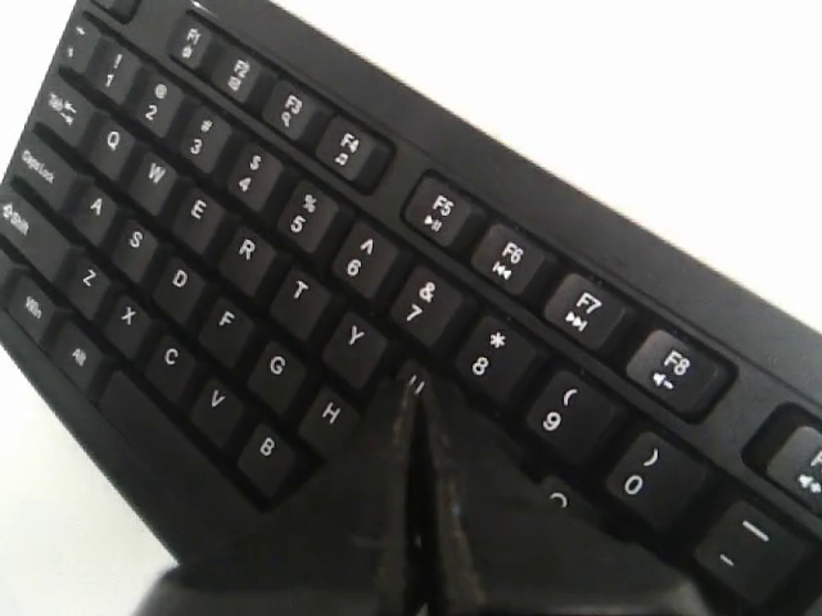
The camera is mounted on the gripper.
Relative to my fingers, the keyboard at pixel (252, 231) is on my left.
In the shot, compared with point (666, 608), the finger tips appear higher.
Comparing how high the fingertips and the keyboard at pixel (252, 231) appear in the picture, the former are lower.
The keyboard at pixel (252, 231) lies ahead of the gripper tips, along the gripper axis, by 5.8 centimetres.
